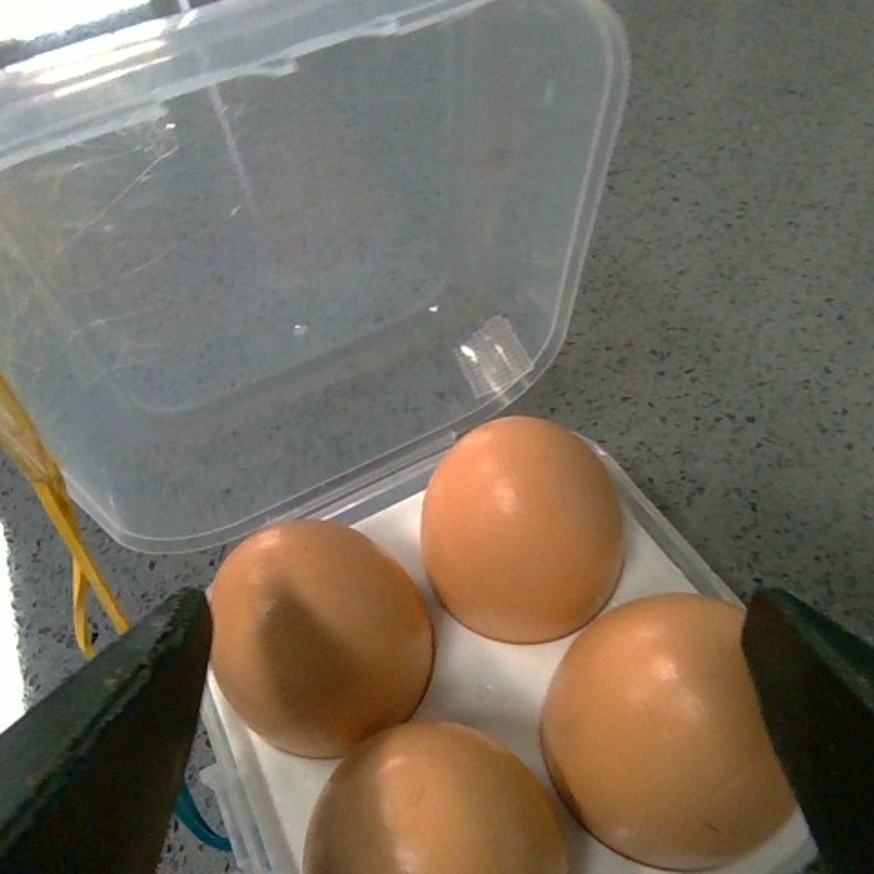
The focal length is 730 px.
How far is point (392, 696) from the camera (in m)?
0.126
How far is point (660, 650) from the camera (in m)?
0.109
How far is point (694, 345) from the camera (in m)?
0.226
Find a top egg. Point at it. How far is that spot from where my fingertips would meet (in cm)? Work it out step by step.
Where the fingertips would meet: pixel (462, 609), depth ≈ 10.0 cm
Top egg: pixel (523, 514), depth ≈ 13.0 cm
Ahead = object depth - fingertip depth = 13.0 - 10.0 = 3.0 cm
Right of the fingertips ≈ 1.3 cm
Down from the fingertips ≈ -1.0 cm
Total distance = √(ahead² + right² + down²) = √(3.0² + 1.3² + (-1.0)²) = 3.4 cm
